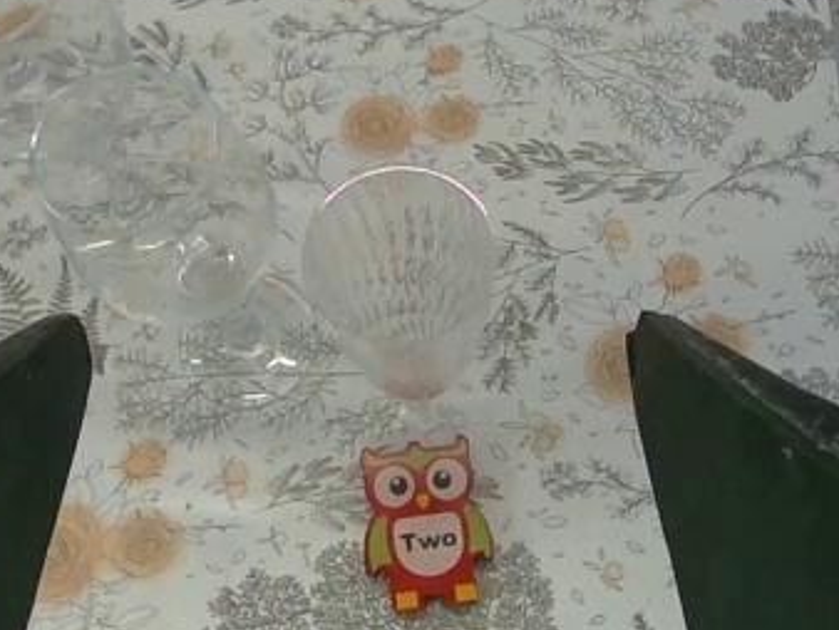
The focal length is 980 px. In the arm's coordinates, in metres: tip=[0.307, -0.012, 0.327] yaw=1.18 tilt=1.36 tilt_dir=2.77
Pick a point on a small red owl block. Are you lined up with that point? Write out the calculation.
Small red owl block: at (428, 536)
Spot straight below the gripper: (431, 582)
Error right in the picture ≈ -0.001 m
Error up in the picture ≈ 0.018 m
Picture right, in the arm's axes = (cos(yaw), sin(yaw)) = (cos(1.18), sin(1.18)) = (0.381, 0.925)
Picture up, in the arm's axes = (-sin(yaw), cos(yaw)) = (-0.925, 0.381)
Move = error right × picture right + error up × picture up = -0.001 × (0.381, 0.925) + 0.018 × (-0.925, 0.381) = (-0.017, 0.006) m
New position = tip + move = (0.307, -0.012) + (-0.017, 0.006) = (0.290, -0.006) m
Length of the move = √((-0.017)² + 0.006²) = 0.018 m
Lined up (within 0.02 m)? 0.018 < 0.02, so yes
